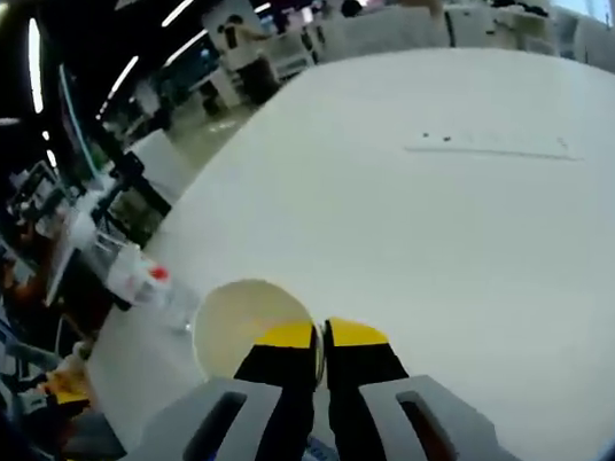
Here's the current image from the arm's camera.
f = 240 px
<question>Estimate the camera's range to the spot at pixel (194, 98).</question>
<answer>3.43 m</answer>
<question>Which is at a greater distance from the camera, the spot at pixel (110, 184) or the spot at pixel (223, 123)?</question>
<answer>the spot at pixel (223, 123)</answer>
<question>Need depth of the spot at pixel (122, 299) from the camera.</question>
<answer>0.32 m</answer>
